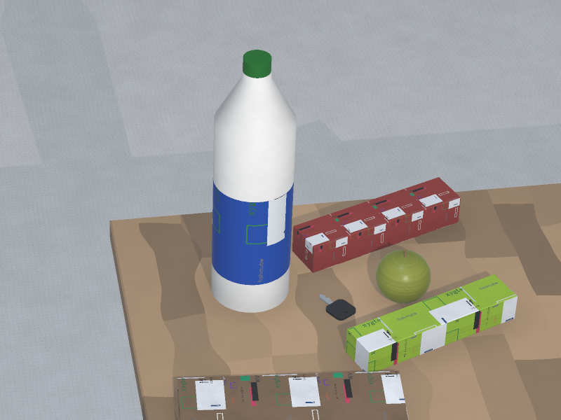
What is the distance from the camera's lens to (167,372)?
2.162 m

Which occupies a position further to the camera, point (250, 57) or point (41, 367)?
point (41, 367)

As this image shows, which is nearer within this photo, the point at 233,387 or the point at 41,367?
the point at 233,387

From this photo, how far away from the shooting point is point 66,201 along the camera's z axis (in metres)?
3.531

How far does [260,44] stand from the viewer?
395.7 centimetres

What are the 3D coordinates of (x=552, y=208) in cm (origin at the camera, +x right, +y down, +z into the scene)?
(32.7, -0.2, 241.8)

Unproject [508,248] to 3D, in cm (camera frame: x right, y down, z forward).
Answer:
(26.7, 4.6, 235.2)

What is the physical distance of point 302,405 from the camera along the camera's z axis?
6.906ft

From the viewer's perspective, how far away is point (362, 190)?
3585 millimetres

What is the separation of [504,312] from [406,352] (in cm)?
13.1

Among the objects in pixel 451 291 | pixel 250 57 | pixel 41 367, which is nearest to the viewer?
pixel 250 57

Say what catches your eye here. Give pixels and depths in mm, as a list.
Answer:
- key [338, 308]: 2251 mm

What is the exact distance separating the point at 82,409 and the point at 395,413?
3.613 feet

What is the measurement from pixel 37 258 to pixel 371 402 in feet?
4.562

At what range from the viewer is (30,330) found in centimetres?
325.5

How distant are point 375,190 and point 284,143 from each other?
1.476 meters

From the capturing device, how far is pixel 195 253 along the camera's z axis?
2325 mm

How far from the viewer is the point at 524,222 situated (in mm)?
2394
